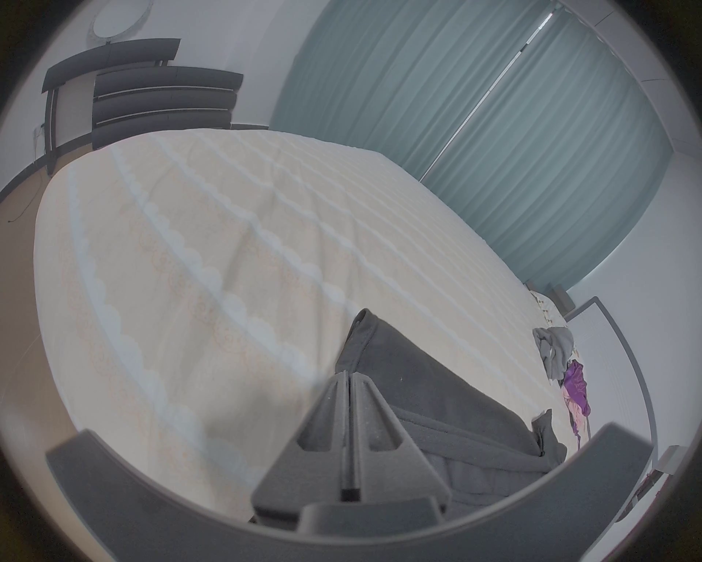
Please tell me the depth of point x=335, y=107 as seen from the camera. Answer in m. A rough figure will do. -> 1.31
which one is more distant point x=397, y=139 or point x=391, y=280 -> point x=397, y=139
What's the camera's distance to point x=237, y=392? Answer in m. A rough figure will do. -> 0.10
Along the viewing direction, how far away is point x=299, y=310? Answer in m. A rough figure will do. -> 0.16
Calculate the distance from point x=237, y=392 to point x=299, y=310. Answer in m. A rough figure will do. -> 0.08
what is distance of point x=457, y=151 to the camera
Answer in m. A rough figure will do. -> 1.10
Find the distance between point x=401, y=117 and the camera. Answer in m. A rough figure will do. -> 1.15
